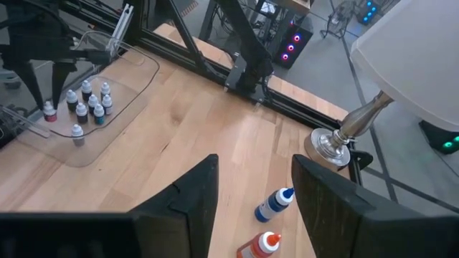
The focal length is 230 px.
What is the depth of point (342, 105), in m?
2.64
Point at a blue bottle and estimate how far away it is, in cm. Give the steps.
Position in the image: (275, 204)
Endpoints: (269, 197), (281, 211)
Span in pixels = sqrt((281 - 269)^2 + (211 - 197)^2) = 18 px
True span ≈ 3.2 cm
Depth = focal length * true span / span in pixels = 230 * 3.2 / 18 = 40.9 cm
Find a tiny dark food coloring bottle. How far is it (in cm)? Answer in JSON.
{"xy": [77, 131], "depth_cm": 40.1}
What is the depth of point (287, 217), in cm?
49.3
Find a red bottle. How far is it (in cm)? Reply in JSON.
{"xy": [259, 248], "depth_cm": 34.7}
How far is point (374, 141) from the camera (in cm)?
241.7
